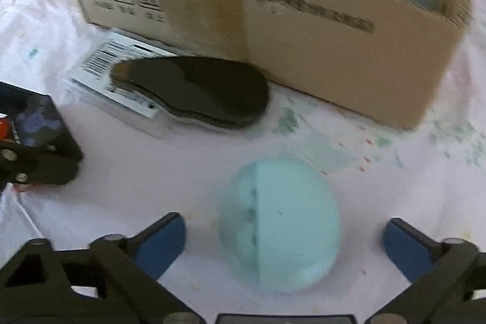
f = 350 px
Operator: What distance separates the light blue egg-shaped case from the camera?
Options: 39.6 centimeters | 68.2 centimeters | 13.3 centimeters | 22.9 centimeters
Robot: 13.3 centimeters
Operator: Judging by the image, how wide do you think the light blue egg-shaped case is?
Options: 3.1 centimeters | 5.0 centimeters
Robot: 5.0 centimeters
